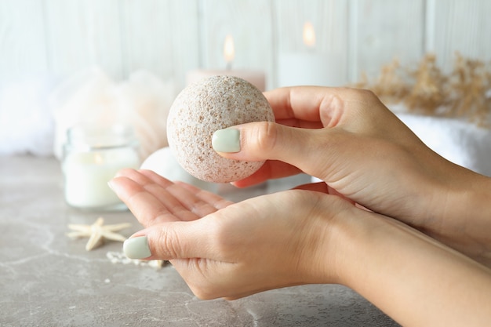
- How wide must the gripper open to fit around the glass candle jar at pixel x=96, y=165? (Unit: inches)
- 3 inches wide.
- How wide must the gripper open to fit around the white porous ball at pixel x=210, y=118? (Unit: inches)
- 3 inches wide.
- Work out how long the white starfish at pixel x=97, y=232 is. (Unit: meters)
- 0.05 meters, roughly.
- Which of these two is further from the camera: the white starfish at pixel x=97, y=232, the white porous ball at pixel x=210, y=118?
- The more distant is the white starfish.
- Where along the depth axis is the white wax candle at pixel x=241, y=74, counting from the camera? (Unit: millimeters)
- 951 millimeters, roughly.
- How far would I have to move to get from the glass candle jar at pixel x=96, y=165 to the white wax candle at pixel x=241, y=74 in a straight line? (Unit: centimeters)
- 19 centimeters or so.
